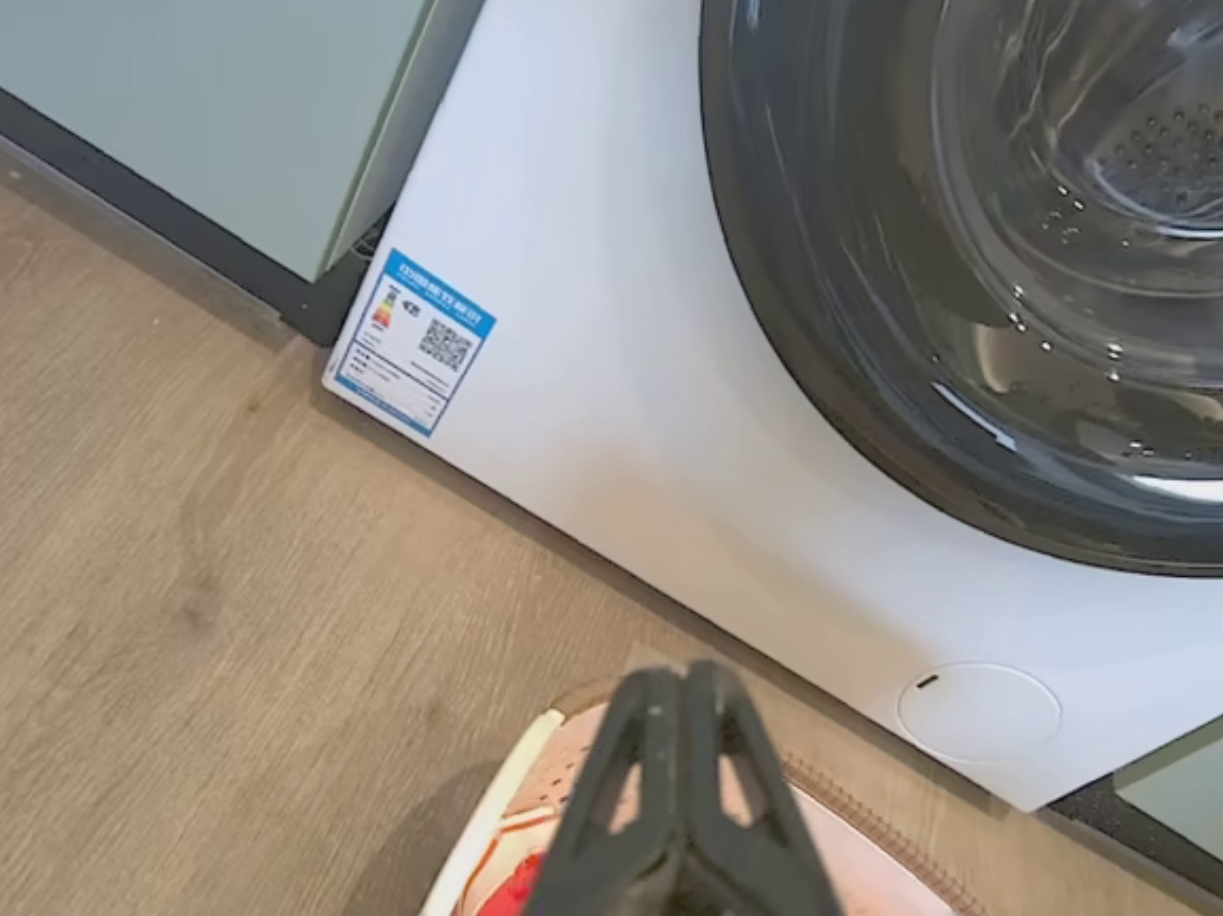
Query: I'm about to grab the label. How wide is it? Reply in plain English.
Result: Edge to edge, the label spans 6.8cm.
